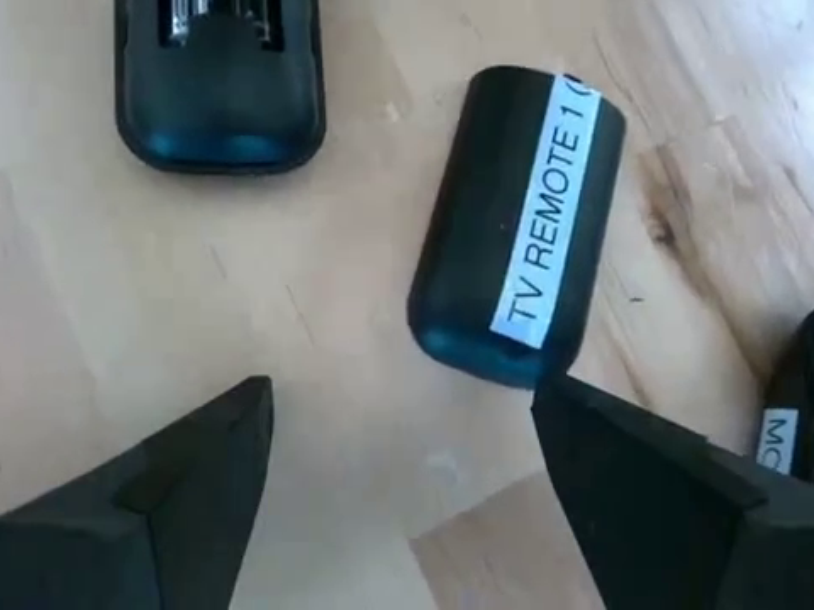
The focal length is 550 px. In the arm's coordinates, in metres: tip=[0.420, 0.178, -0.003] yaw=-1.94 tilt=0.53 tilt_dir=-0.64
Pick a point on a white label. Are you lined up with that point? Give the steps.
White label: at (519, 322)
Spot straight below the gripper: (404, 399)
Error right in the image ≈ 0.023 m
Error up in the image ≈ 0.016 m
Image right, in the arm's axes = (cos(yaw), sin(yaw)) = (cos(-1.94), sin(-1.94)) = (-0.361, -0.933)
Image up, in the arm's axes = (-sin(yaw), cos(yaw)) = (0.933, -0.361)
Move = error right × image right + error up × image up = 0.023 × (-0.361, -0.933) + 0.016 × (0.933, -0.361) = (0.007, -0.027) m
Goal = tip + move = (0.420, 0.178) + (0.007, -0.027) = (0.427, 0.151) m
Length of the move = √(0.007² + (-0.027)²) = 0.028 m
Lined up (within 0.02 m)? 0.028 ≥ 0.02, so no
